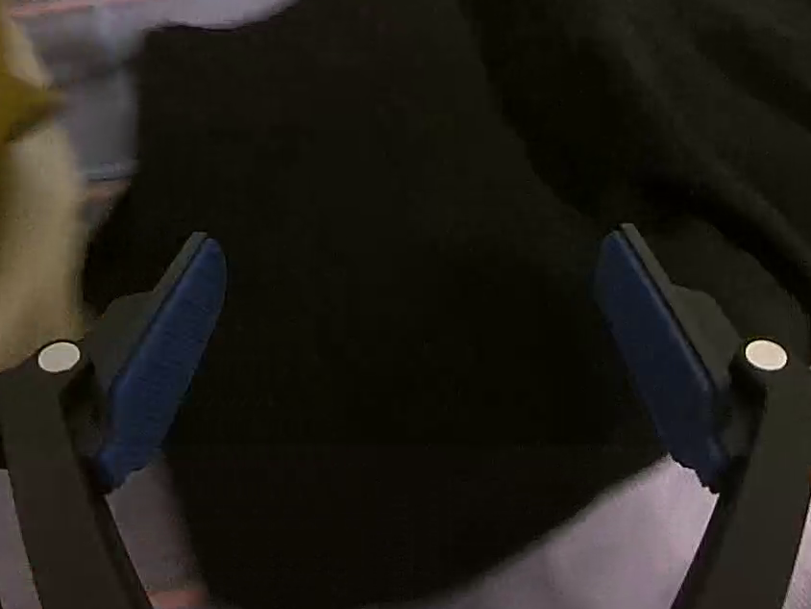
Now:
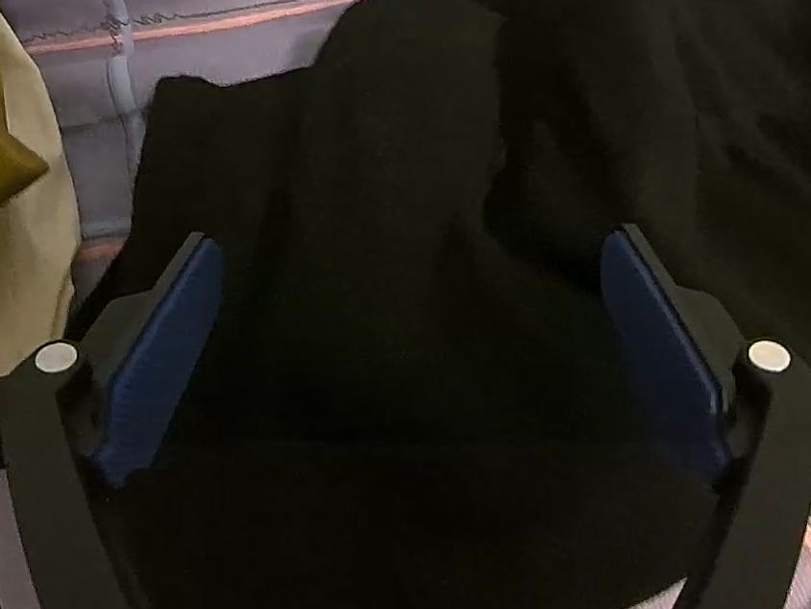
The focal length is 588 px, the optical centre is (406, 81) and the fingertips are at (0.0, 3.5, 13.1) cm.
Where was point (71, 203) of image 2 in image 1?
[70, 154]
